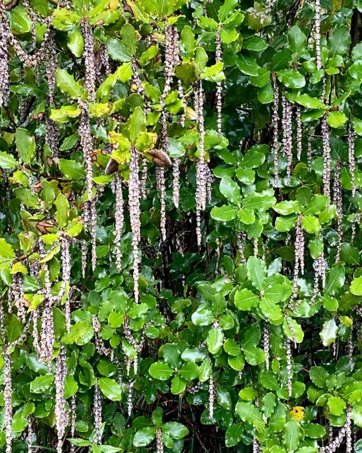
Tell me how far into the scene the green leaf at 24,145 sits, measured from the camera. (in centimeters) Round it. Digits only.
102
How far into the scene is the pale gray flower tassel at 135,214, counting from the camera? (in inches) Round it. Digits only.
37
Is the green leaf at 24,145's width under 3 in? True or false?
True.
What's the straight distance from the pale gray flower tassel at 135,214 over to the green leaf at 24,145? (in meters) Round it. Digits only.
0.23
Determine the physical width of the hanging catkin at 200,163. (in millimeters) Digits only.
13
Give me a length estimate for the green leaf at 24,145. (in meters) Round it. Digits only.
0.06
